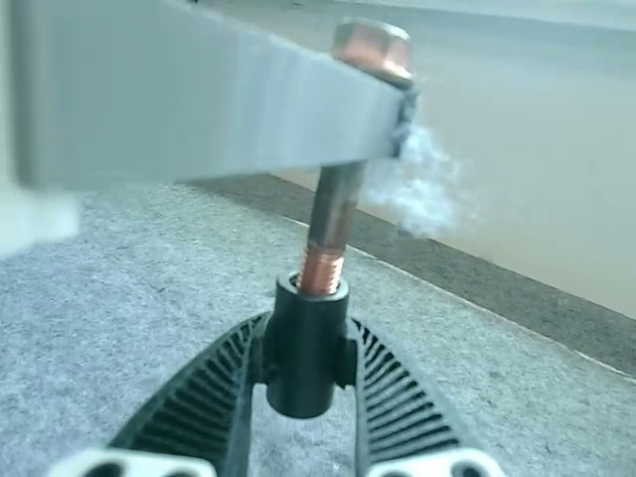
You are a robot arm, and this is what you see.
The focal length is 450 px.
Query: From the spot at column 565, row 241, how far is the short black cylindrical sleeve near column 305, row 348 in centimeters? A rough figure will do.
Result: 40cm
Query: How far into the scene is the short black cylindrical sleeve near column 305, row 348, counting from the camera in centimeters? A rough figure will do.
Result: 12cm
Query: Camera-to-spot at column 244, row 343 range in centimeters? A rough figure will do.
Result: 11cm
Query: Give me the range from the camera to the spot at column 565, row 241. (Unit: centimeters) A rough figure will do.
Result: 44cm
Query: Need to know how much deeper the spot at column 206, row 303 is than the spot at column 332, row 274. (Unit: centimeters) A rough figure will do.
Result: 25cm
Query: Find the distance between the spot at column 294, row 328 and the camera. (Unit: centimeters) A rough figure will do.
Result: 12cm
